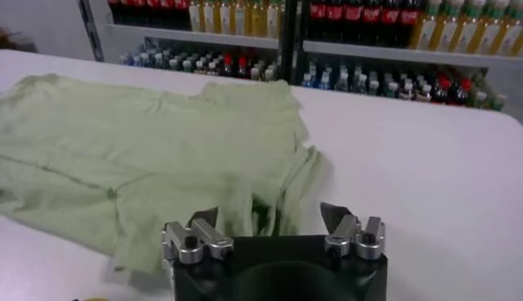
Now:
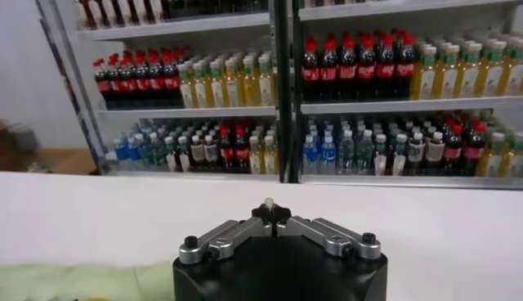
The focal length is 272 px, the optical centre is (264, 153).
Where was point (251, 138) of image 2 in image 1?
[252, 70]
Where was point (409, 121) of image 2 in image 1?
[403, 73]
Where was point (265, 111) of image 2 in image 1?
[269, 44]
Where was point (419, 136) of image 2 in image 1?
[409, 86]
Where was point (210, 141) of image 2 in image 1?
[213, 68]
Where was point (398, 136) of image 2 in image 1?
[390, 84]
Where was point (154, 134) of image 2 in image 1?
[159, 55]
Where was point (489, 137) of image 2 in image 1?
[473, 96]
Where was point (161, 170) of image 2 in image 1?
hidden
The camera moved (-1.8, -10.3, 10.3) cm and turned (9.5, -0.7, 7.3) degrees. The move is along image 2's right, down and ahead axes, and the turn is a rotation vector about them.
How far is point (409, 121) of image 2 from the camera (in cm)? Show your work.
Match in image 1: (403, 73)
Lens distortion: small
Corrected for the turn = (403, 73) rotated by (-9.5, 0.7, -7.3) degrees = (394, 103)
Disparity in y = 103 - 121 = -18 px
Pixels from centre = 103 - 153 = -50 px
Depth = (focal length · move down - pixels from centre · move ahead) / disparity = (272 · (-10.3) - (-50) · 10.3) / (-18) = (-2801.6 - (-515)) / (-18) = -2286.6 / (-18) = 127.0 cm
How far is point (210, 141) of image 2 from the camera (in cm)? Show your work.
Match in image 1: (213, 68)
Lens distortion: small
Corrected for the turn = (213, 68) rotated by (-9.5, 0.7, -7.3) degrees = (211, 122)
Disparity in y = 122 - 141 = -19 px
Pixels from centre = 122 - 153 = -31 px
Depth = (focal length · move down - pixels from centre · move ahead) / disparity = (272 · (-10.3) - (-31) · 10.3) / (-19) = (-2801.6 - (-319.3)) / (-19) = -2482.3 / (-19) = 130.6 cm
